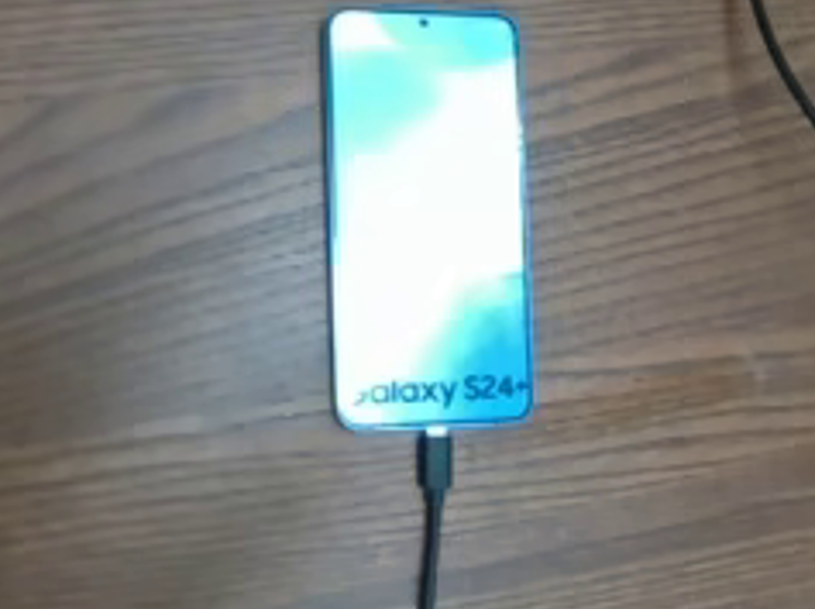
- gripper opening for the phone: 0.074 meters
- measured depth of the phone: 0.422 meters
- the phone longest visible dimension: 0.156 meters
